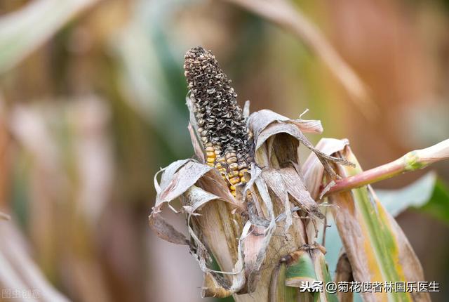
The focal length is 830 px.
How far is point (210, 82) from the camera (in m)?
0.623
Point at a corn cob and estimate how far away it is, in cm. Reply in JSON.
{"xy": [217, 116], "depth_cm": 63.3}
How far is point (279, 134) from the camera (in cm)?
64.9
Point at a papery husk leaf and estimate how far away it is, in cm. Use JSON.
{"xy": [203, 223], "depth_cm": 63.7}
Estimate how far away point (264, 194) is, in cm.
62.0
